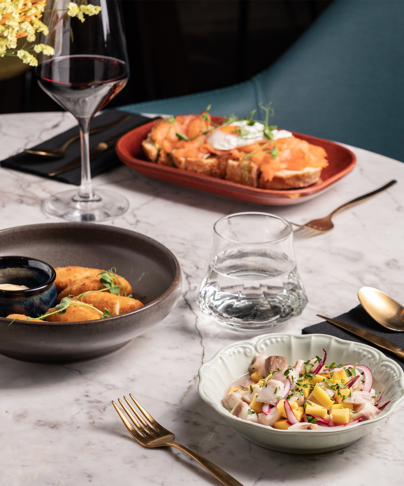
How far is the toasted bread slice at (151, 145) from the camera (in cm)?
144.1
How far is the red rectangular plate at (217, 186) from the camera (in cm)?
140.7
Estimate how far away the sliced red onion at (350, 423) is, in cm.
99.5
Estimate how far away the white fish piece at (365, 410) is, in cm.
100.0
